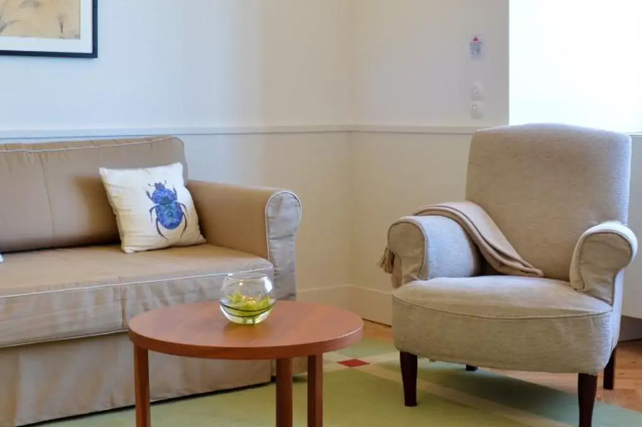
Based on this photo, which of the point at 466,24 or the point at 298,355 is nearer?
the point at 298,355

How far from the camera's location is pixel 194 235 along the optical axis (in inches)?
152

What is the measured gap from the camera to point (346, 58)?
16.3 feet

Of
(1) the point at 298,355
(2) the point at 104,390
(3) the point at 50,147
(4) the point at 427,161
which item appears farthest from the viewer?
(4) the point at 427,161

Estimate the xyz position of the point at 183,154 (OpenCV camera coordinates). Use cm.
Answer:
(-58, -25, 418)

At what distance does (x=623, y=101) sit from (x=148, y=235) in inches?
88.1

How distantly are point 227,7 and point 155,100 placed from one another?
585 millimetres

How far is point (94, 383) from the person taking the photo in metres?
3.26

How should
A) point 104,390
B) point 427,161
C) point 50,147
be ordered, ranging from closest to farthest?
point 104,390, point 50,147, point 427,161

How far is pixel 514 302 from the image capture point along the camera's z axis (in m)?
3.20

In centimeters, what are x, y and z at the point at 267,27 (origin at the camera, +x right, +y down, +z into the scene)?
(-26, -89, 470)

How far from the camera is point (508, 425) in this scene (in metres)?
3.25

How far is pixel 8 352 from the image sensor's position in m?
3.07

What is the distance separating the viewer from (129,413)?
10.9 feet

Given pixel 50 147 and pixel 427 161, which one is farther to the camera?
pixel 427 161

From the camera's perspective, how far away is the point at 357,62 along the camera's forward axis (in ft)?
16.3

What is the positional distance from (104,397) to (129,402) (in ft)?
0.30

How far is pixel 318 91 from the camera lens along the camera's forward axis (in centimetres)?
490

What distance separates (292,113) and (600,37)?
146cm

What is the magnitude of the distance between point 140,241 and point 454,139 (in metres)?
1.52

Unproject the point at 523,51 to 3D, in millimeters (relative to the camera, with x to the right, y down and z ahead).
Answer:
(852, -685, 4218)

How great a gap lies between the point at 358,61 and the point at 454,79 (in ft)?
2.24
